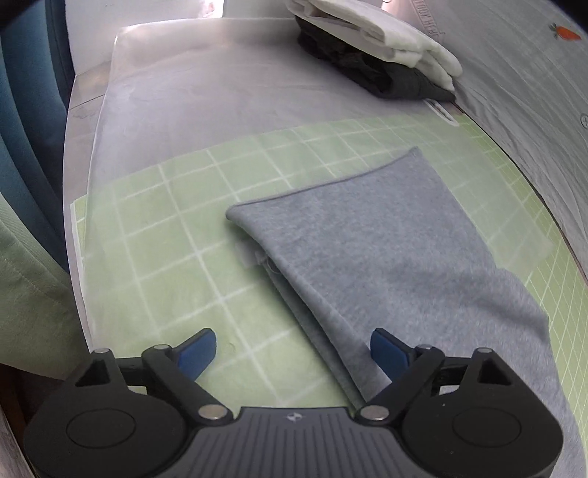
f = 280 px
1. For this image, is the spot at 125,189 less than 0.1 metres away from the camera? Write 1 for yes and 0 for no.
0
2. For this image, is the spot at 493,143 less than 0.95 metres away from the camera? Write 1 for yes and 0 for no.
1
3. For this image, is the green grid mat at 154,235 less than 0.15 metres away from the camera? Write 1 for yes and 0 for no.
0
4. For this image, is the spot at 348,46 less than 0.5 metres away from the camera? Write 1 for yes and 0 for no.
1
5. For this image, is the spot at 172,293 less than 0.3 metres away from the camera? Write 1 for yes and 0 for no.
1
